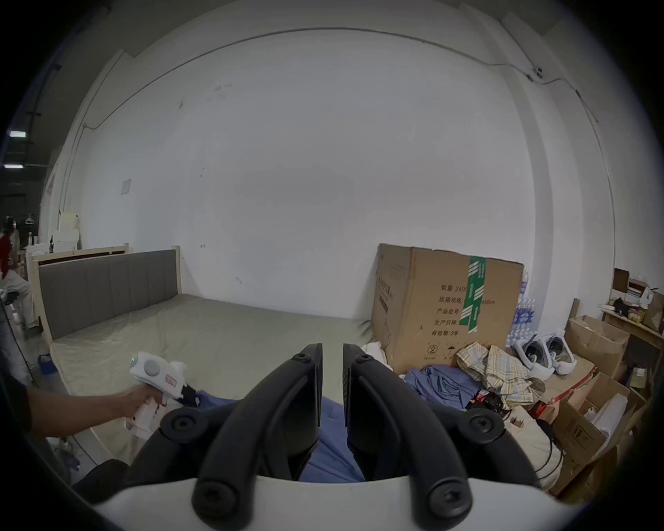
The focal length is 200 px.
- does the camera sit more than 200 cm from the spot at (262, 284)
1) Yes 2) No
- 2) No
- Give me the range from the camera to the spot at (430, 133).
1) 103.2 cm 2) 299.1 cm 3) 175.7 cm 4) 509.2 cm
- 1) 103.2 cm
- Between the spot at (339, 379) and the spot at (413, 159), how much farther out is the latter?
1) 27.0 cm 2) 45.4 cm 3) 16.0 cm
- 2) 45.4 cm
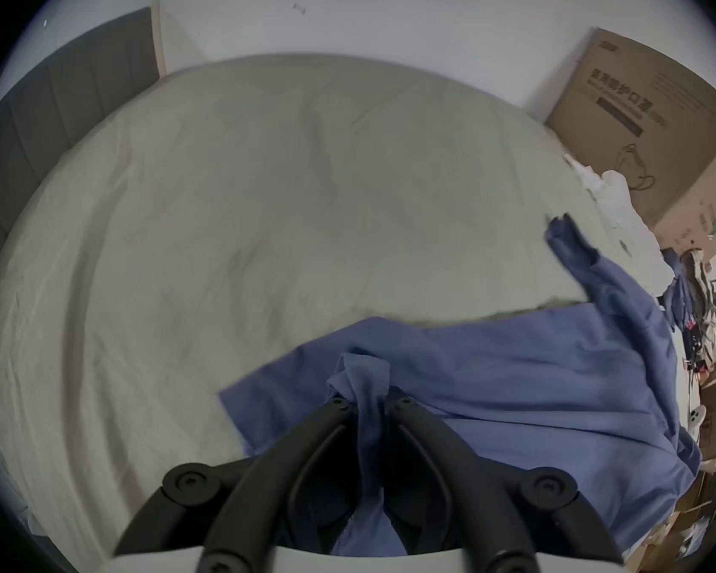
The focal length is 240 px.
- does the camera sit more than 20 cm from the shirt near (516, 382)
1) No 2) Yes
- 1) No
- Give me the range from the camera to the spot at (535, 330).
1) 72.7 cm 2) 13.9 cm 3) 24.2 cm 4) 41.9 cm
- 2) 13.9 cm
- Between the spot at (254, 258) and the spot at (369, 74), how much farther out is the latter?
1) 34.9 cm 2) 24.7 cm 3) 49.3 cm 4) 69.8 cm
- 2) 24.7 cm
